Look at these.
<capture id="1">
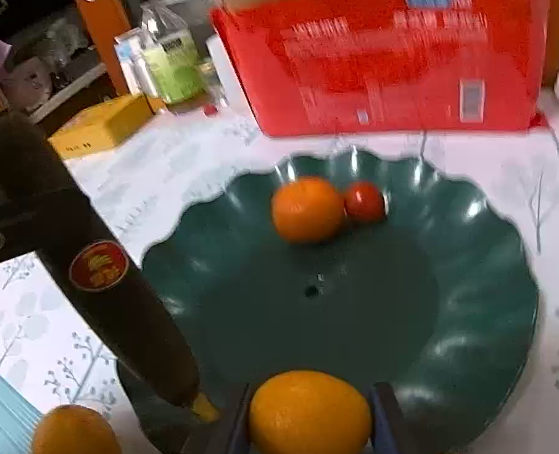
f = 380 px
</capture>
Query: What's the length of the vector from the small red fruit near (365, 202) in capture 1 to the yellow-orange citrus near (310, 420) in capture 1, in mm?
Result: 170 mm
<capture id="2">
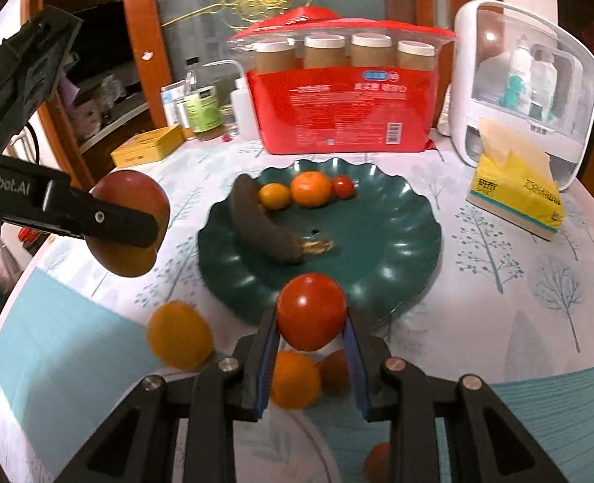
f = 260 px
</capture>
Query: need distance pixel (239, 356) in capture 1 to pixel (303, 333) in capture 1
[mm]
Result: 38 mm
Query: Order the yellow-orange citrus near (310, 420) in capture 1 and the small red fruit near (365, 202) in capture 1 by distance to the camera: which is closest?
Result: the yellow-orange citrus
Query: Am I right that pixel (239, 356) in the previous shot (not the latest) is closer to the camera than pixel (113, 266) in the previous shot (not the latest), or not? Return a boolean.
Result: false
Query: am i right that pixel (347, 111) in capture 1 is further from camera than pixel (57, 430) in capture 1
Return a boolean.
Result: true
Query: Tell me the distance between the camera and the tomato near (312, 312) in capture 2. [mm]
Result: 101 mm
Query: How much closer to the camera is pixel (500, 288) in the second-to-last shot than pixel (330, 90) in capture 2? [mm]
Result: 147 mm
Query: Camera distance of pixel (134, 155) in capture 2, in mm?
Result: 507 mm
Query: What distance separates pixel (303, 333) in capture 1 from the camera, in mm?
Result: 199 mm
